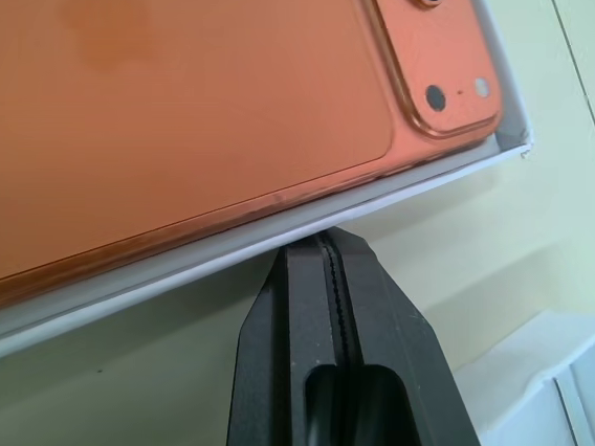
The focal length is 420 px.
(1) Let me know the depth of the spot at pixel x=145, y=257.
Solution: 71 millimetres.
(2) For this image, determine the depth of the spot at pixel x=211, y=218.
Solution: Looks like 74 millimetres.
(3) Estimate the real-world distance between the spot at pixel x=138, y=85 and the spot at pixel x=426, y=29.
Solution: About 75 millimetres.
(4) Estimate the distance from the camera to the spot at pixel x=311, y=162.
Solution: I'd estimate 84 millimetres.
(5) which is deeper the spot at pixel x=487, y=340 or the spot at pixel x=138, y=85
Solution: My answer is the spot at pixel x=487, y=340.
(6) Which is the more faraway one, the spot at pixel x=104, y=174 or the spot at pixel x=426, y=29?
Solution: I'd go with the spot at pixel x=426, y=29.
